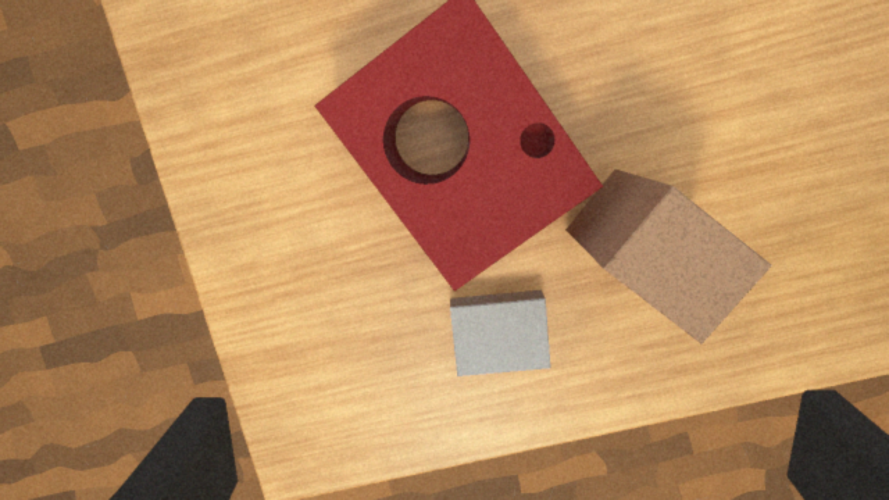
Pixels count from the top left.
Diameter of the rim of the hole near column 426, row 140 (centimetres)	4.6
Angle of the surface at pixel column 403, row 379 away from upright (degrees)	90
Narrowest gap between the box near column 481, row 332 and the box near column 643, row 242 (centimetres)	4.1
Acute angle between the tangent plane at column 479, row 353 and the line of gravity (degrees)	90
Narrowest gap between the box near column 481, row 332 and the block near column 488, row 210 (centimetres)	2.2
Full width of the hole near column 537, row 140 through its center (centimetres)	1.9
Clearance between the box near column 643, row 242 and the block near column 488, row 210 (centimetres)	1.4
